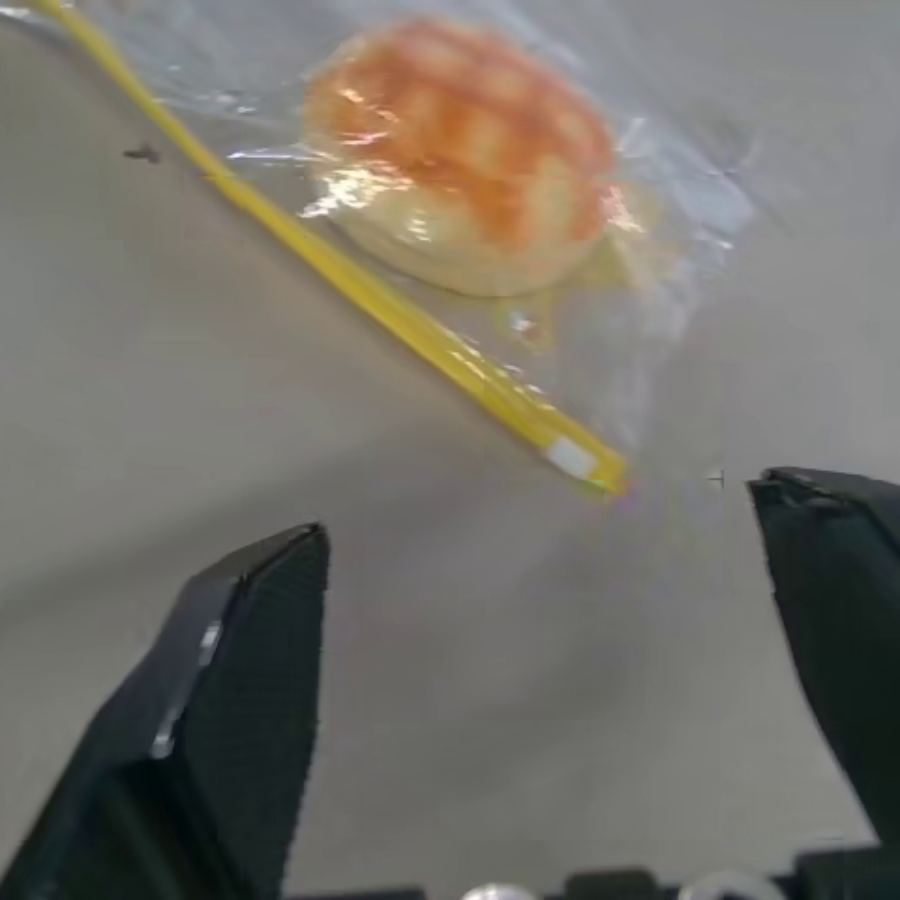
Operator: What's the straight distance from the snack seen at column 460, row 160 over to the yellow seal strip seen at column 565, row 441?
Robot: 3.0 inches
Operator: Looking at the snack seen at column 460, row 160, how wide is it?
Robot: 3.4 inches
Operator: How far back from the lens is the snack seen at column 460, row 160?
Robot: 7.4 inches
